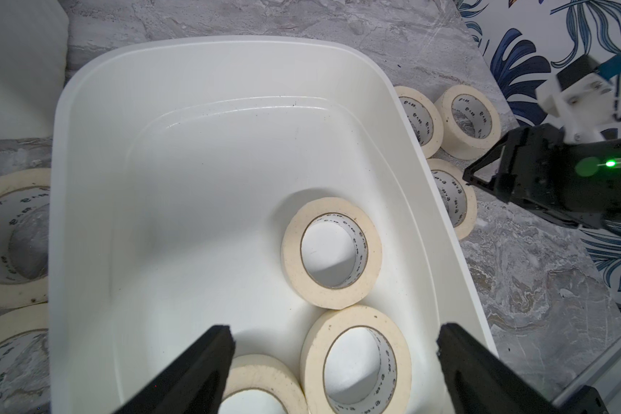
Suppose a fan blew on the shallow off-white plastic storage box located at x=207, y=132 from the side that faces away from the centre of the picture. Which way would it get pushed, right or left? right
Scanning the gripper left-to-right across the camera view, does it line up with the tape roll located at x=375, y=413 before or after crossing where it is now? after
